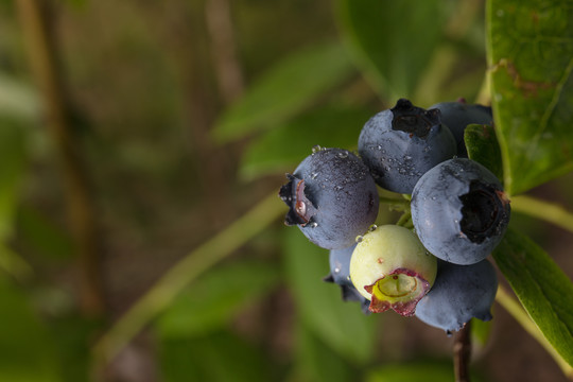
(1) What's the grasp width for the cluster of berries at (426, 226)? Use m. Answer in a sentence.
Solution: The breadth of the cluster of berries at (426, 226) is about 0.029 m.
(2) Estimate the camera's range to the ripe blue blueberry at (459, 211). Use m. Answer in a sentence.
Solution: The image puts the ripe blue blueberry at (459, 211) at a depth of 0.097 m.
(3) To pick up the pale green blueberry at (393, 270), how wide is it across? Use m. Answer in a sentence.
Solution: The width across the pale green blueberry at (393, 270) works out to 0.012 m.
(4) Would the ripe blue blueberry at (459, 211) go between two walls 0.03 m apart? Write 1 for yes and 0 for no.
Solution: 1
